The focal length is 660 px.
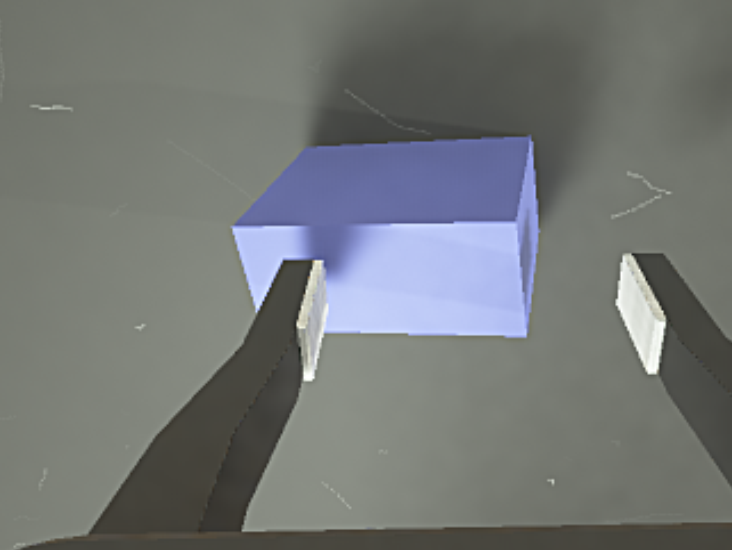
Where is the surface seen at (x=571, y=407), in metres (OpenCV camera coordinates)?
(0.071, 0.044, 0.229)

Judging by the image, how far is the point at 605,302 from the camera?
0.202m

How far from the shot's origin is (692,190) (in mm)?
174

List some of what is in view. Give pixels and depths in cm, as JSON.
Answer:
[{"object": "block", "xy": [404, 233], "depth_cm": 15.0}]

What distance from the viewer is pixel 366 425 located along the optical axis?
26.3 cm

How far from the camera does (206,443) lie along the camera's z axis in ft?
0.359

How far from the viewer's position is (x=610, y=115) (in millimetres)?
169

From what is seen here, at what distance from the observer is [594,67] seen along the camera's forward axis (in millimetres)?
163

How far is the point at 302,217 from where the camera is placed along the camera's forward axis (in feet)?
0.528

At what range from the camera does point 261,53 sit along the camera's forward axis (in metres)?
0.188

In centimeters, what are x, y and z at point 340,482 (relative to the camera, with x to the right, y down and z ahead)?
(-0.9, 8.2, 28.5)
